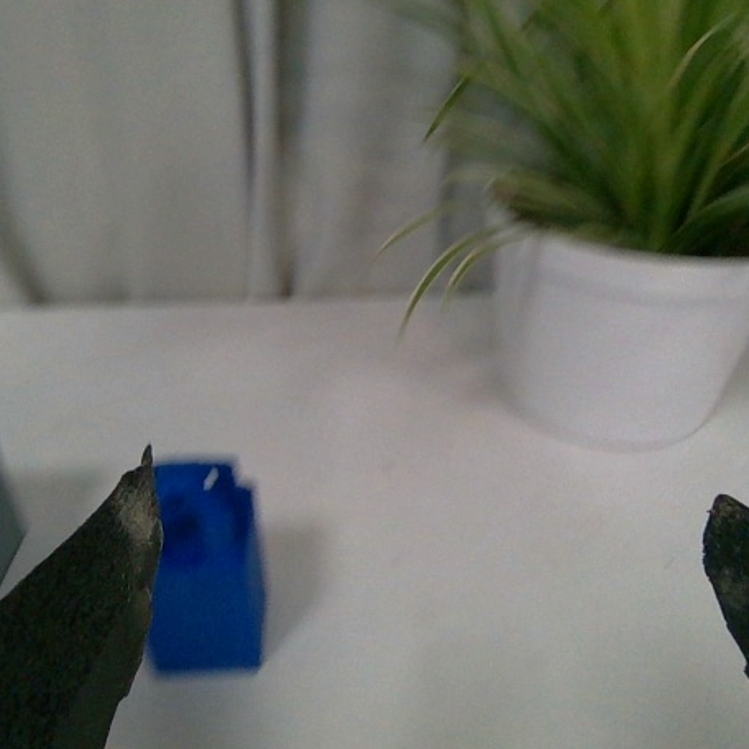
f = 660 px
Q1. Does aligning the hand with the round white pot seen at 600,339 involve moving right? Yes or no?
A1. yes

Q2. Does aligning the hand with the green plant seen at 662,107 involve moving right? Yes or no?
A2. yes

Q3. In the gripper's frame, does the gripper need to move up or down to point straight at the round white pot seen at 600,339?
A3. It's down in the gripper's frame.

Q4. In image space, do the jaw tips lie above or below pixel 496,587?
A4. In the picture, the jaw tips are above pixel 496,587.

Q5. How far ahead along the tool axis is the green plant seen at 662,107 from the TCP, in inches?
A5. About 10.1 inches along the axis.

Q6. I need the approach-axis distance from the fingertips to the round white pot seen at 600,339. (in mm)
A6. Estimated 241 millimetres.

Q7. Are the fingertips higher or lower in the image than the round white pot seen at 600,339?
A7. The fingertips are lower in the image.

